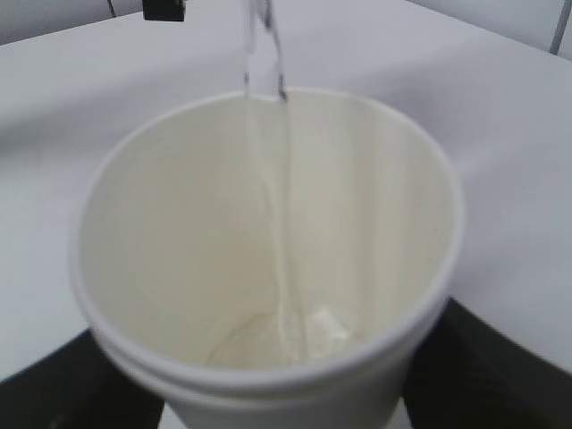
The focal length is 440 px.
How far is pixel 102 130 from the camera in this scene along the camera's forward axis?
0.377 m

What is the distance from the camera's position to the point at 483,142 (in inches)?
11.95

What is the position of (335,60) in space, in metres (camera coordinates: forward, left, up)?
(0.434, -0.047, 0.136)

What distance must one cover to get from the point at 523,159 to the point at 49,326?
294mm

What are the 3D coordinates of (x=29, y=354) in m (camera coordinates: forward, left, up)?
(0.215, 0.126, -0.076)

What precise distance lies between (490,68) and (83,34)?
1.613ft

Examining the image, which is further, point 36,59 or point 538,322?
point 36,59

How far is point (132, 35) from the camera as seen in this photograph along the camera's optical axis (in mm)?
553

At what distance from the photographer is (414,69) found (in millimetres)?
399

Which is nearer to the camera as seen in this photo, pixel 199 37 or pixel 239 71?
pixel 239 71

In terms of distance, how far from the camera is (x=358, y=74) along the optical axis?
1.326 feet

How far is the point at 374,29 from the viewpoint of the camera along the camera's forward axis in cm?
48.3

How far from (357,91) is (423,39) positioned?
0.121 m

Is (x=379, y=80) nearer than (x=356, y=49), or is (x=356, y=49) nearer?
(x=379, y=80)

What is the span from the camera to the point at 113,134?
370 mm

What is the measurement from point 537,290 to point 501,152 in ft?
0.371

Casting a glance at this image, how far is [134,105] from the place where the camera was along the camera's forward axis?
408 millimetres

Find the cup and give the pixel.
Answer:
(267, 258)
